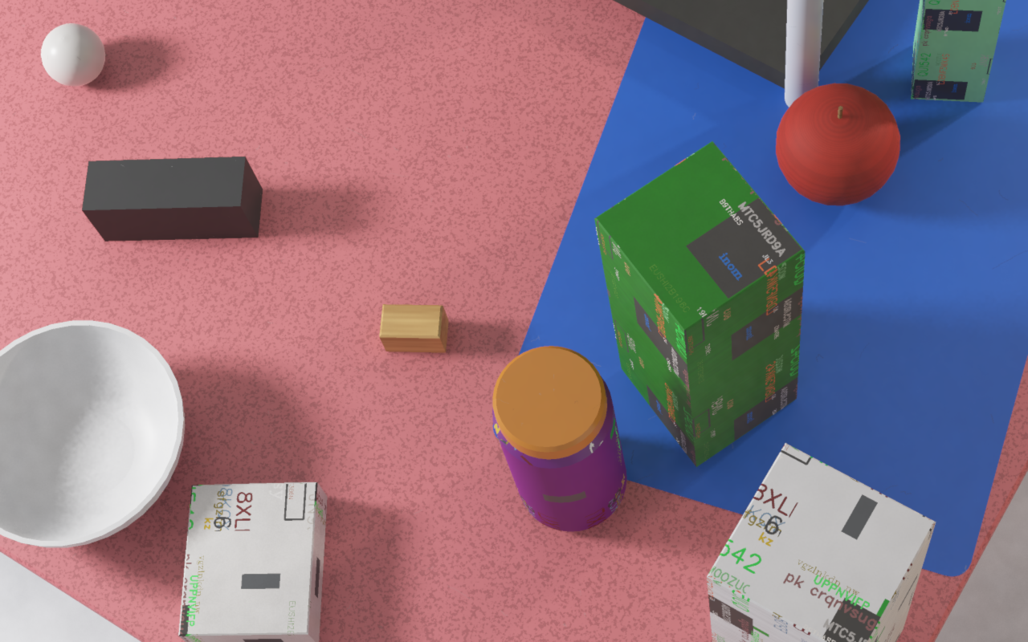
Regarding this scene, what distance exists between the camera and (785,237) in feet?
2.867

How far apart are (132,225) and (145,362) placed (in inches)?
3.75

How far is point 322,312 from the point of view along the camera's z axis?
1.109 m

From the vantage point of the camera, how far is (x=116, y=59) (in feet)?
3.931

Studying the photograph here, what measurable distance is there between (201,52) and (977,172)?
1.617ft

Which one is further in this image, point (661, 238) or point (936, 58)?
point (936, 58)

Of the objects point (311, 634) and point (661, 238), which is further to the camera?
point (311, 634)

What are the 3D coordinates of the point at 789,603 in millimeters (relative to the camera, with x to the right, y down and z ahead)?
(120, 123, 806)

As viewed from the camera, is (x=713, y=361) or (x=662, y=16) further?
(x=662, y=16)

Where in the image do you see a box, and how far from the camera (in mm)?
[254,563], 1023 mm

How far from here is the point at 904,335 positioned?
1059 millimetres

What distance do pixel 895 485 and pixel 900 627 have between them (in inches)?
3.60

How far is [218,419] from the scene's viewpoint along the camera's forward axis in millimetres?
1090

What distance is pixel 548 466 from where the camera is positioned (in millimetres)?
929

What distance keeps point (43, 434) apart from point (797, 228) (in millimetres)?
462

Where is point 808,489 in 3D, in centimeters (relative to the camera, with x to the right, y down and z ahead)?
(13.1, 7.5, 82.5)

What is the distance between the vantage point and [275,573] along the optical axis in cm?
101.9

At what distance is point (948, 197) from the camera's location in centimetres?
109.0
